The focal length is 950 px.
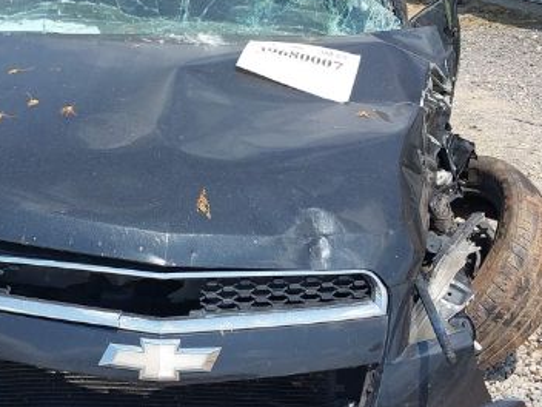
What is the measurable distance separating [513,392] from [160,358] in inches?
76.5

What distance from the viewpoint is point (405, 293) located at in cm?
216

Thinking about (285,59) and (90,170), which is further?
(285,59)

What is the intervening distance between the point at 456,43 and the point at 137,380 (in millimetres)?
2575

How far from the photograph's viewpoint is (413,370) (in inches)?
83.6

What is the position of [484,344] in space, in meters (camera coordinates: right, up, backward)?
(0.69, -0.46, -3.32)

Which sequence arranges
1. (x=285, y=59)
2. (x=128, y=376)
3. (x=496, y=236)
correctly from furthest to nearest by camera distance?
(x=496, y=236), (x=285, y=59), (x=128, y=376)

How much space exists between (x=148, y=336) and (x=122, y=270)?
5.9 inches

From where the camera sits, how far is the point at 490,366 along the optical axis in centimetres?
339

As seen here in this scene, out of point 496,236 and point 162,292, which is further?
point 496,236

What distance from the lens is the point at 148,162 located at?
7.34 ft

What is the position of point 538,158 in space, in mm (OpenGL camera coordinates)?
(1649, 295, -6266)

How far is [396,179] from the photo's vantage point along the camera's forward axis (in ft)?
7.73

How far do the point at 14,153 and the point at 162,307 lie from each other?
55 centimetres

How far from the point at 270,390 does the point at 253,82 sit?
985 mm

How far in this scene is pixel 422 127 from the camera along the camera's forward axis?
106 inches

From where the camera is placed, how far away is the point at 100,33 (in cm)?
312

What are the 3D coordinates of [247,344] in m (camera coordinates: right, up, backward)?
(-0.05, -0.29, -2.00)

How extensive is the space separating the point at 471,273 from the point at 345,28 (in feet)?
3.51

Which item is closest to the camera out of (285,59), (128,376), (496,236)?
(128,376)

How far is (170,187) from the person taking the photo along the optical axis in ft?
7.08

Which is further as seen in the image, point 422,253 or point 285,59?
point 285,59

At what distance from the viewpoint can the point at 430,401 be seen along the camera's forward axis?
2143 millimetres
